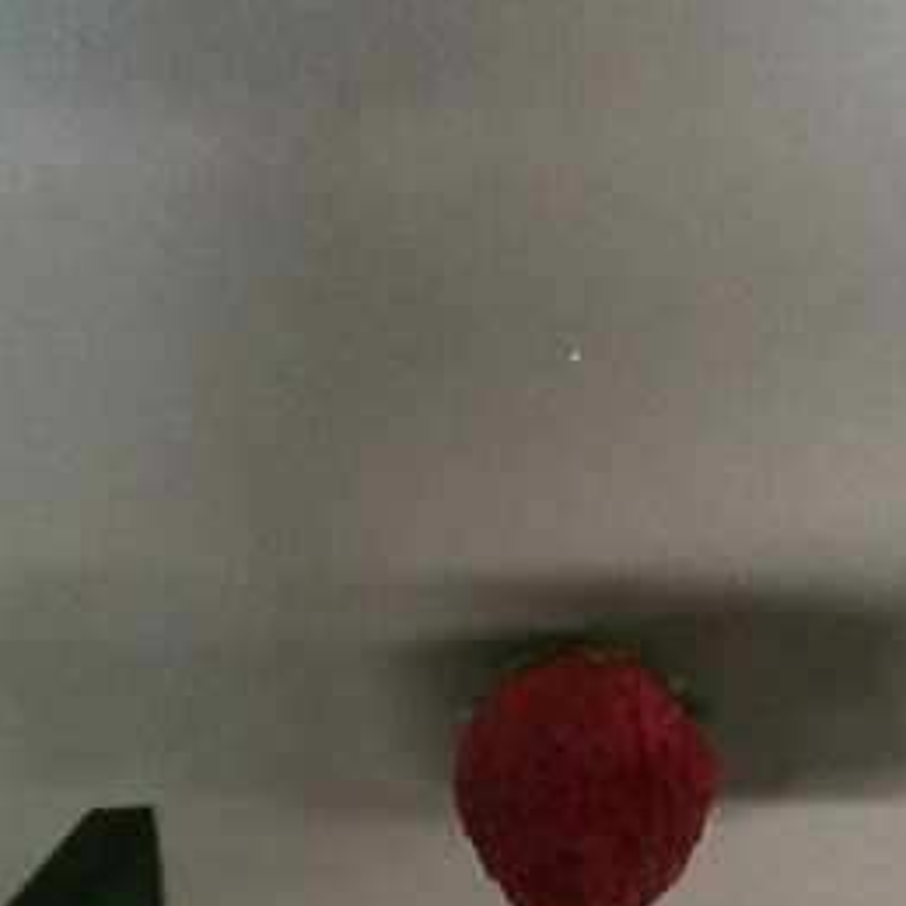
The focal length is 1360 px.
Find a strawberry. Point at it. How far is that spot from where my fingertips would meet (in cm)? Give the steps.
Where the fingertips would meet: at (559, 830), depth ~ 16.4 cm
Strawberry: at (582, 767), depth ~ 15.4 cm
Ahead = object depth - fingertip depth = 15.4 - 16.4 = -1.0 cm
Right of the fingertips ~ 0.3 cm
Down from the fingertips ~ -1.1 cm
Total distance = sqrt(ahead**2 + right**2 + down**2) = sqrt((-1.0)**2 + 0.3**2 + (-1.1)**2) = 1.5 cm
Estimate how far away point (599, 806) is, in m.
0.153
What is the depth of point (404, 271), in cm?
15.6
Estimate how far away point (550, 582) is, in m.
0.169
